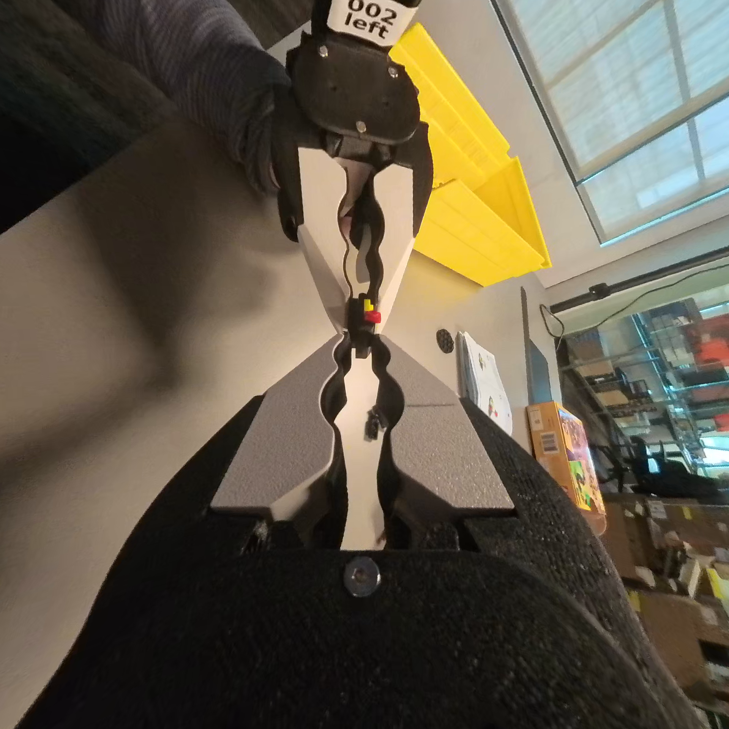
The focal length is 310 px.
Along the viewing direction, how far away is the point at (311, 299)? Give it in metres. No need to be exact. I'd say 0.26 m.
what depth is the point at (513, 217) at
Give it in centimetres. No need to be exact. Depth: 51 cm.
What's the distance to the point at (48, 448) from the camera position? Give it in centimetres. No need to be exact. The camera is 13 cm from the point at (48, 448).
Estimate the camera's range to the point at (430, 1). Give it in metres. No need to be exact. Somewhere near 1.88 m.
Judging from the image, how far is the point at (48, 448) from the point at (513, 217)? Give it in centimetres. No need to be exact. ~61 cm
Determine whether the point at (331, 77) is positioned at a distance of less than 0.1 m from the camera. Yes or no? No.
